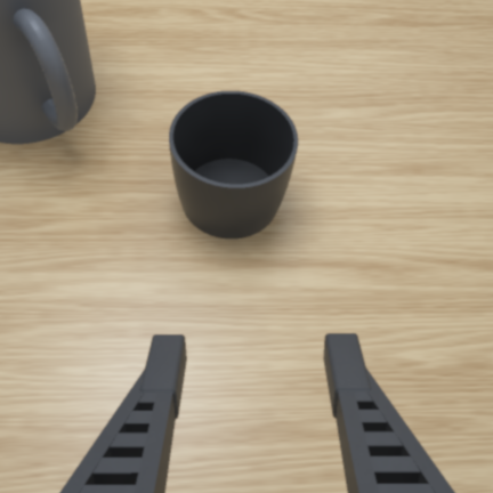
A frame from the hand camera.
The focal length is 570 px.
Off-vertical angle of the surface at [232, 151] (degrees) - 8 degrees
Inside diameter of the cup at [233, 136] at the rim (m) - 0.056 metres
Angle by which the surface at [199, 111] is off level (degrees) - 89 degrees
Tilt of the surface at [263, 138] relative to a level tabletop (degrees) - 86 degrees
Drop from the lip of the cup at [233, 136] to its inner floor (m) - 0.044 metres
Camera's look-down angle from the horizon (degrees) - 58 degrees
